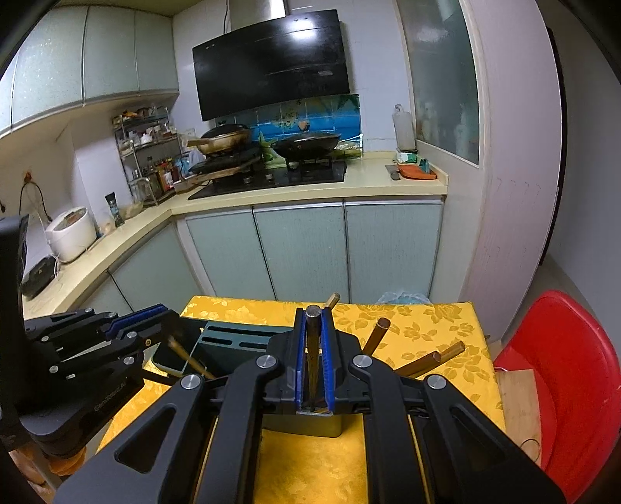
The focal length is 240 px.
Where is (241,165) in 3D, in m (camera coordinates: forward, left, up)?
(1.020, 0.318, 0.426)

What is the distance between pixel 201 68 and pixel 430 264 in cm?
158.7

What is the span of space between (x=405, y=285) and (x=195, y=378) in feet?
3.489

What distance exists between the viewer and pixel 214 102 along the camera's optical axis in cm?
105.6

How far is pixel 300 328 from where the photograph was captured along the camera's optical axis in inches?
3.91

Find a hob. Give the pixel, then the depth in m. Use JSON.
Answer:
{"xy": [271, 178], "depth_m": 1.047}

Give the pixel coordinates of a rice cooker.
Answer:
(71, 233)

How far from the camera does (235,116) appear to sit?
1213 mm

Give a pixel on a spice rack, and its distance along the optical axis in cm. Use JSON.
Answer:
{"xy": [150, 162], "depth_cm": 109.0}

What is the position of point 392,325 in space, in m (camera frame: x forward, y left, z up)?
(0.419, -0.156, -0.128)

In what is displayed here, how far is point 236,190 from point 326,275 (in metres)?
0.546

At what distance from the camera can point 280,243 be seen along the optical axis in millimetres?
999

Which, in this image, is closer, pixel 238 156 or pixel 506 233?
pixel 506 233

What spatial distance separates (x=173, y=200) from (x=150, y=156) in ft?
1.263

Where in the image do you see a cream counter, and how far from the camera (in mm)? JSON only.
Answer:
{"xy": [388, 187], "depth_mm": 790}

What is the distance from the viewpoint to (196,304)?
543 mm

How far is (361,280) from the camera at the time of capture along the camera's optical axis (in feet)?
3.400

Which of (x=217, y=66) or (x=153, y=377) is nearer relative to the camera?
(x=153, y=377)

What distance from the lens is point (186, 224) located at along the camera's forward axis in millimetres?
1029

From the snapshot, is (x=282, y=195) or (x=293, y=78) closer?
(x=282, y=195)

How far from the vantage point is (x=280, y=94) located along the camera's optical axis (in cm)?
101.5
